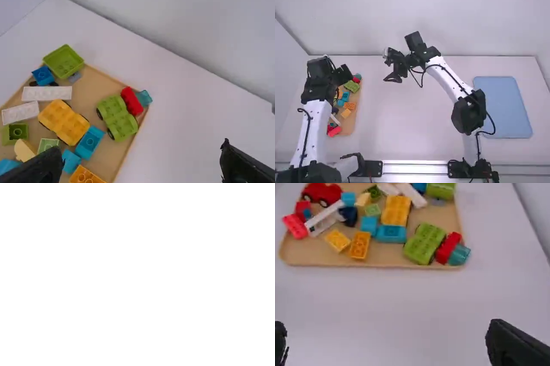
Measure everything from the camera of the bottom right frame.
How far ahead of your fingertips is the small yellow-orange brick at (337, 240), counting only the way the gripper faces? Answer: 34.1 centimeters.
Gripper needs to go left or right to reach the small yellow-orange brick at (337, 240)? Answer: Left.
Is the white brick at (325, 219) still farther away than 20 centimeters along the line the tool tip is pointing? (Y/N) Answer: Y.
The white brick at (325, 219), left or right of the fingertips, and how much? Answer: Left: 13.2 centimeters.
